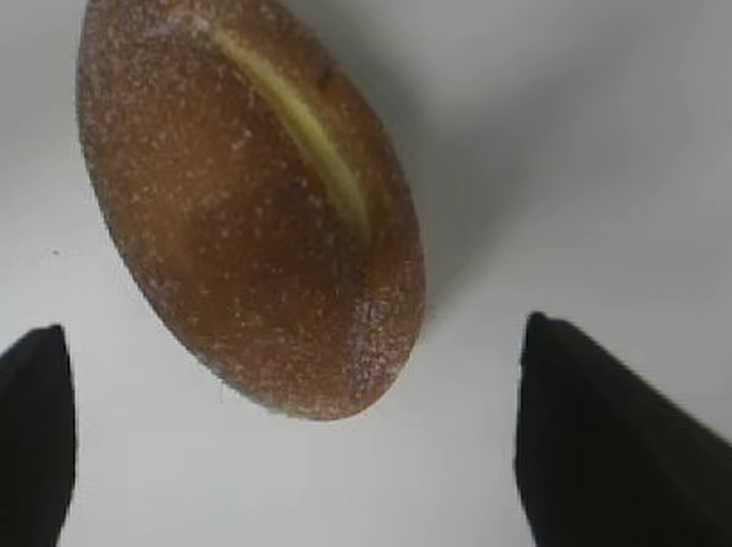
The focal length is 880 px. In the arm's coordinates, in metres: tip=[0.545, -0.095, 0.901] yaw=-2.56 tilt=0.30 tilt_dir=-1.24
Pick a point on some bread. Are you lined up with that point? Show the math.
Bread: at (235, 195)
Spot straight below the gripper: (269, 292)
Error right in the image ~ -0.006 m
Error up in the image ~ 0.020 m
Image right, in the arm's axes = (cos(yaw), sin(yaw)) = (cos(-2.56), sin(-2.56)) = (-0.836, -0.549)
Image up, in the arm's axes = (-sin(yaw), cos(yaw)) = (0.549, -0.836)
Move = error right * image right + error up * image up = -0.006 * (-0.836, -0.549) + 0.020 * (0.549, -0.836) = (0.016, -0.013) m
New position = tip + move = (0.545, -0.095) + (0.016, -0.013) = (0.561, -0.108) m
Distance to move = sqrt(0.016**2 + (-0.013)**2) = 0.021 m
Lined up (within 0.02 m)? 0.021 >= 0.02, so no
